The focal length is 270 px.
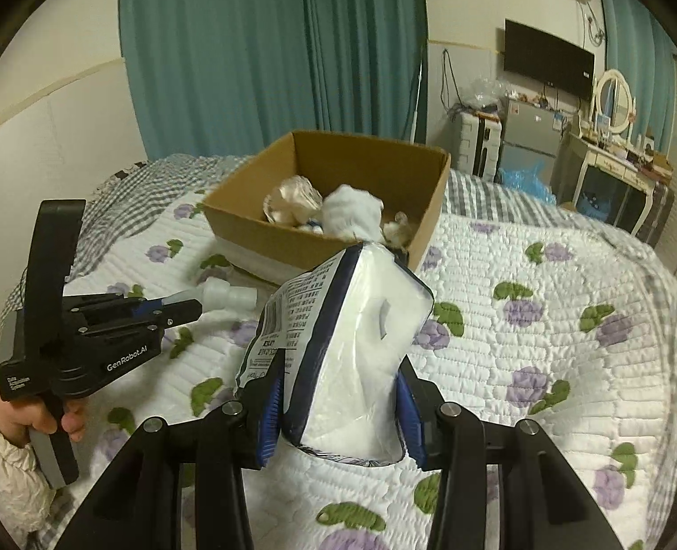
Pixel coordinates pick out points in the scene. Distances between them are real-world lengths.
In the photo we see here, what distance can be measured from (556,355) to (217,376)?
0.334 metres

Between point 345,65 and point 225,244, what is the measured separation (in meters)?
2.139

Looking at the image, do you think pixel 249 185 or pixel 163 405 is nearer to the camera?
pixel 163 405

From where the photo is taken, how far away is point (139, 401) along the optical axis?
20.7cm

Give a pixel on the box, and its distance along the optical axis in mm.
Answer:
(324, 249), 213 mm

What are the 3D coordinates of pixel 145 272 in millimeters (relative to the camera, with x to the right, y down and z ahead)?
(-292, -7, 343)

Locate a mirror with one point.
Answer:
[613,120]

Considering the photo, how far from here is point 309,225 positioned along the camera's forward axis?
1.074 ft

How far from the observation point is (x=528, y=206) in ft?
1.278

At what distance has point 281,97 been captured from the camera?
155.2 cm

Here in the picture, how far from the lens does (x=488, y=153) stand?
1387 mm

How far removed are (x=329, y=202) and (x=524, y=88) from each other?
2.020 m

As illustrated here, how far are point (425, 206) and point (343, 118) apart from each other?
2.049m

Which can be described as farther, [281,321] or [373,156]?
[373,156]

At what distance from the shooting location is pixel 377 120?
192.5cm

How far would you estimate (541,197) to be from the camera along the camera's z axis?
1121mm

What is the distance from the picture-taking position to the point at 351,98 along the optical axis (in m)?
1.878

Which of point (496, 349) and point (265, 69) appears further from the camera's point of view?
point (265, 69)

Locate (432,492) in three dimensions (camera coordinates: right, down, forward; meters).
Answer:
(0.070, 0.161, 0.147)
